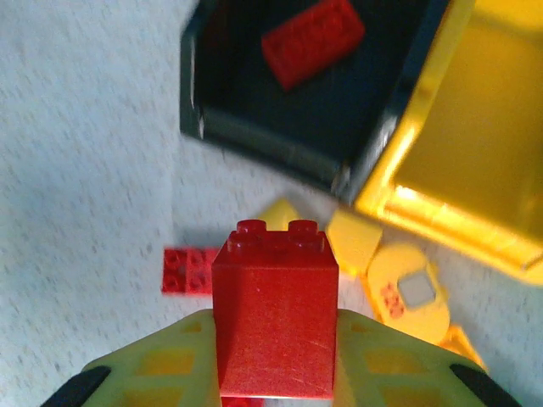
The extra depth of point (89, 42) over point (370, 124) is 6.4cm.
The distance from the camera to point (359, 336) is 7.5cm.
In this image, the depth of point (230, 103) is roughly 24.3cm.
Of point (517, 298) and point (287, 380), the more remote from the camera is point (517, 298).
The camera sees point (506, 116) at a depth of 23.3cm.
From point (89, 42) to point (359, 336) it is 29.3cm.
